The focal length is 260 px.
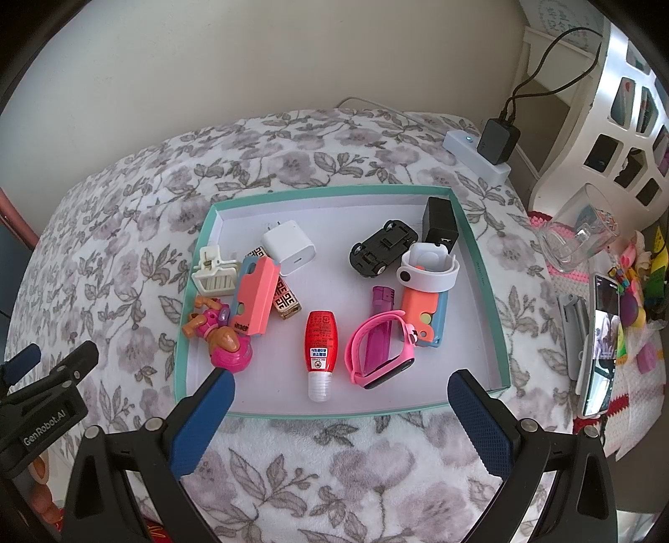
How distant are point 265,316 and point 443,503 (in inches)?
9.32

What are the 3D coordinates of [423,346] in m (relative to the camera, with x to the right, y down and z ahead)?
(0.076, 0.048, 0.220)

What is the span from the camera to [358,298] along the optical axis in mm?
246

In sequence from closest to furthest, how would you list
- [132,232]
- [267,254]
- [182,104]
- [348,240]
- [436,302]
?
[436,302] < [267,254] < [348,240] < [132,232] < [182,104]

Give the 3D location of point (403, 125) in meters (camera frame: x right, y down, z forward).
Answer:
(0.119, -0.309, 0.388)

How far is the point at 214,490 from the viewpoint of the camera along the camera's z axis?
169 mm

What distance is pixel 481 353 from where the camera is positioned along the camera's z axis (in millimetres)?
216

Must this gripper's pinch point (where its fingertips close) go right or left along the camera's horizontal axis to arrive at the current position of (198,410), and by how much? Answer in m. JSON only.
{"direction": "left", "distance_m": 0.049}

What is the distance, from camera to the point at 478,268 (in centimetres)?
23.2

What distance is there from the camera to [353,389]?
0.690 feet

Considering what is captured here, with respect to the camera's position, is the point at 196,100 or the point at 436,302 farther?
the point at 196,100

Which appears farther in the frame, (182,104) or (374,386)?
(182,104)

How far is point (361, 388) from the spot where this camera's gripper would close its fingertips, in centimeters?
9.4

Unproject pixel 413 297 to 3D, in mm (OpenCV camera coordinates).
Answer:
(65, 3, 219)

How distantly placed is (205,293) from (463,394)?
249 mm

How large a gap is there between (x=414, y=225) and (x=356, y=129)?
0.760ft

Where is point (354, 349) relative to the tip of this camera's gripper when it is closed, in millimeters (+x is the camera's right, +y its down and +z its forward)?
(12, 9, 79)

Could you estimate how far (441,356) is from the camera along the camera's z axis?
21.8 cm

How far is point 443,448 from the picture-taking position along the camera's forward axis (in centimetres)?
18.3

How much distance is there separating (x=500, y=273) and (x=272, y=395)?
273 mm

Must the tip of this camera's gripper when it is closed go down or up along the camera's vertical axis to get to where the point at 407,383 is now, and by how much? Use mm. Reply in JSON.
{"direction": "down", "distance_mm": 41}

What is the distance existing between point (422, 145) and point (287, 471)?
1.538 ft

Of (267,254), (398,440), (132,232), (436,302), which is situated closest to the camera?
(398,440)

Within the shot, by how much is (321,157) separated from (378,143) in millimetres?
100

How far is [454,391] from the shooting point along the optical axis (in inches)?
3.74

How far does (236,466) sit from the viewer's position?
182mm
